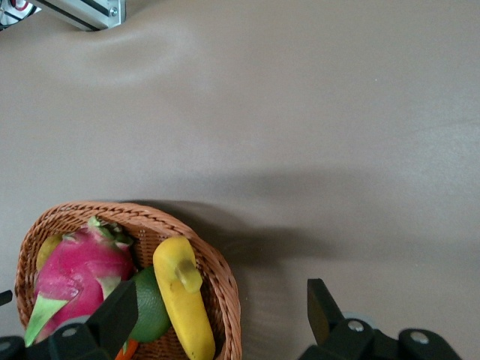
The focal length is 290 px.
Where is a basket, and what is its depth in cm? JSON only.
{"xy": [222, 298], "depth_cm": 27.7}
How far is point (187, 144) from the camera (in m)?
0.36
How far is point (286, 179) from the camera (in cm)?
31.6
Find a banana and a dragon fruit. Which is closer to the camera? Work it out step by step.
Banana: pixel (170, 265), depth ≈ 23.8 cm
Dragon fruit: pixel (91, 262), depth ≈ 31.8 cm
Depths: 23.8 < 31.8
Closer to the camera: banana
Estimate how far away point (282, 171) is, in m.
0.32
